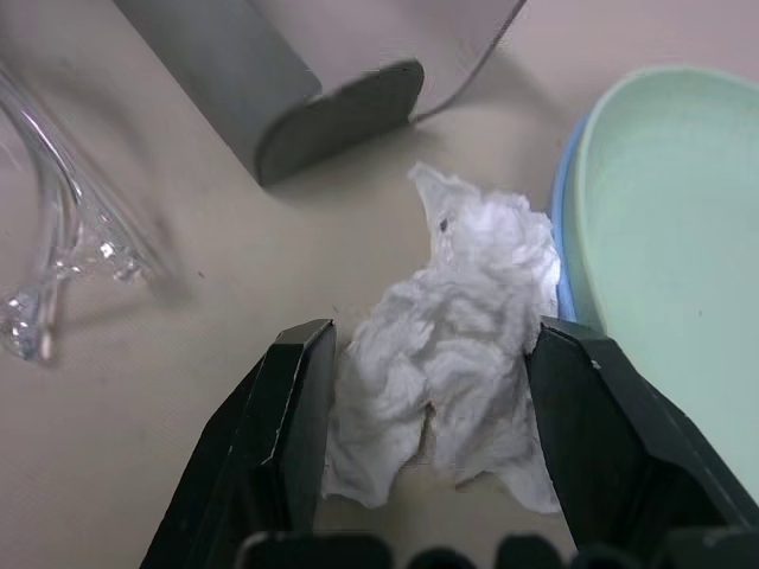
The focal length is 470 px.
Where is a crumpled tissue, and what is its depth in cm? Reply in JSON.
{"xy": [458, 351], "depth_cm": 9.7}
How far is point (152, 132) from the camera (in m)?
0.124
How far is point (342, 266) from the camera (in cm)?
12.4
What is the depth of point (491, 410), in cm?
9.6
